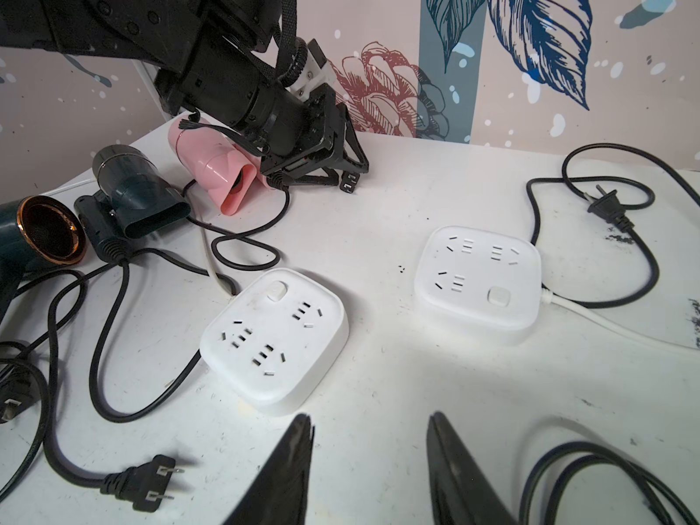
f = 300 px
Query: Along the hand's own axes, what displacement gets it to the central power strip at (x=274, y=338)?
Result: left by 7.5 cm, down by 6.6 cm, forward by 11.6 cm
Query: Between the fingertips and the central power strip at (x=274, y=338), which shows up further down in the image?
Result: the fingertips
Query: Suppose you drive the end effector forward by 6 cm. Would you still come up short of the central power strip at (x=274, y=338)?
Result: yes
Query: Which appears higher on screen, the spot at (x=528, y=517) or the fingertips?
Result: the fingertips
